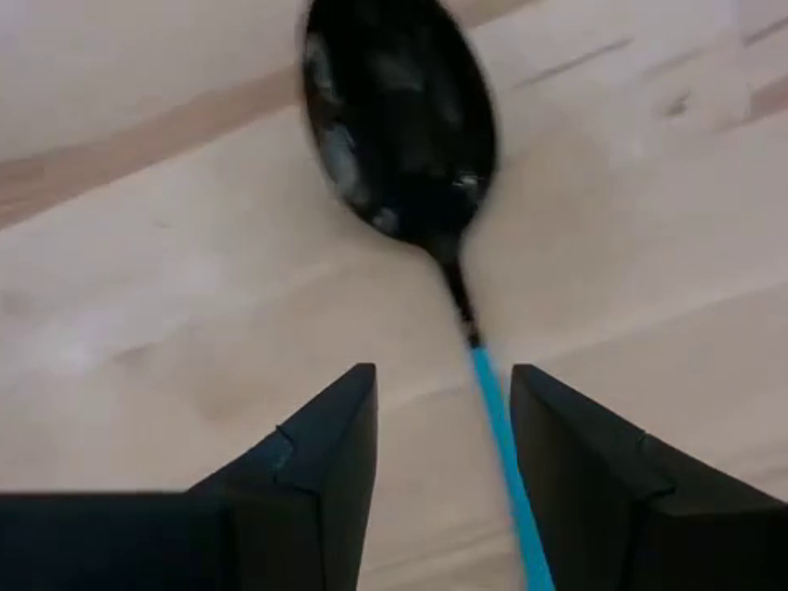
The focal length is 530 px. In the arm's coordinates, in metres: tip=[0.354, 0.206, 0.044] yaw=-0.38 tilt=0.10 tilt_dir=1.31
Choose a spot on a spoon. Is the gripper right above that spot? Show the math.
Spoon: at (424, 181)
Spot straight below the gripper: (443, 343)
Offset right in the picture ≈ -0.006 m
Offset up in the picture ≈ 0.042 m
Picture right, in the arm's axes = (cos(yaw), sin(yaw)) = (cos(-0.38), sin(-0.38)) = (0.929, -0.371)
Picture up, in the arm's axes = (-sin(yaw), cos(yaw)) = (0.371, 0.929)
Move = offset right × picture right + offset up × picture up = -0.006 × (0.929, -0.371) + 0.042 × (0.371, 0.929) = (0.010, 0.041) m
Goal = tip + move = (0.354, 0.206) + (0.010, 0.041) = (0.364, 0.247) m
Distance to move = √(0.010² + 0.041²) = 0.042 m
Lined up (within 0.02 m)? 0.042 ≥ 0.02, so no
